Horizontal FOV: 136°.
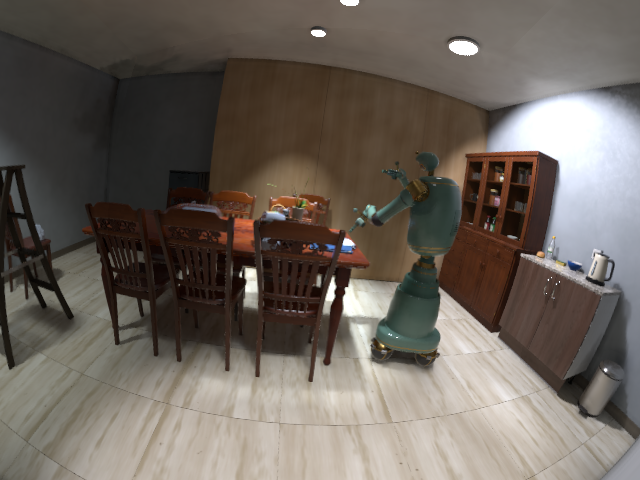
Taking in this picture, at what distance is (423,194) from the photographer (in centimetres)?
139.2

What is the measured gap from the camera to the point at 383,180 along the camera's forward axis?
3033mm

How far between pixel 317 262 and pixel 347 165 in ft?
6.401

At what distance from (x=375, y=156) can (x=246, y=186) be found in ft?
4.951

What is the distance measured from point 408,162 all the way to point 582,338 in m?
2.562

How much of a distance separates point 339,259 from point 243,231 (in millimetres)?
701

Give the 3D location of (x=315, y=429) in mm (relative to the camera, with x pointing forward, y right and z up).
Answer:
(1118, -22, -943)

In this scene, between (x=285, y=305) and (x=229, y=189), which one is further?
(x=229, y=189)

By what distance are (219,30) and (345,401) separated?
3.107 m

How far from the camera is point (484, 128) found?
2.941m

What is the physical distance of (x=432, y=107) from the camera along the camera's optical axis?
284.7 cm

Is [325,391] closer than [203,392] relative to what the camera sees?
No

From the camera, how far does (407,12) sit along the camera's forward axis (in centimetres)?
137.7

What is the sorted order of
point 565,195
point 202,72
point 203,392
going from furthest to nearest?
point 202,72 → point 565,195 → point 203,392

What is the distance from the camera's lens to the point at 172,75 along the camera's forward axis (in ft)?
9.600

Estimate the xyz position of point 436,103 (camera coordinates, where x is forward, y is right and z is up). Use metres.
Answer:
(2.836, 1.440, 1.687)

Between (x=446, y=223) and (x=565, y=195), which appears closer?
(x=446, y=223)

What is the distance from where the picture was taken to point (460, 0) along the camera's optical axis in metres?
1.061

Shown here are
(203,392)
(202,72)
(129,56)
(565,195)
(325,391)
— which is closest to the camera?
(203,392)

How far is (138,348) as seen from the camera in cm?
140.4

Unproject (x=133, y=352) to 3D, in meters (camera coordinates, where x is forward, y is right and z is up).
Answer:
(1.352, -1.205, -0.727)

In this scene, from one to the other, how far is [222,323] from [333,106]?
8.147ft

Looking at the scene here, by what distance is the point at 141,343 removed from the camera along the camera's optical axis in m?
1.460
